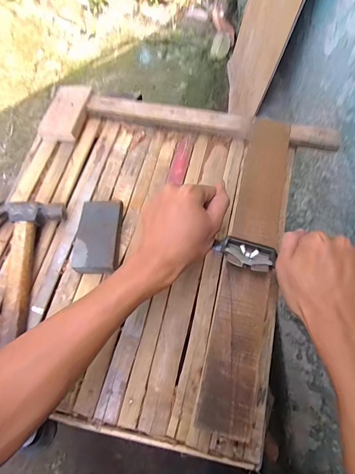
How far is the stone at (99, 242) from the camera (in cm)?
39.6
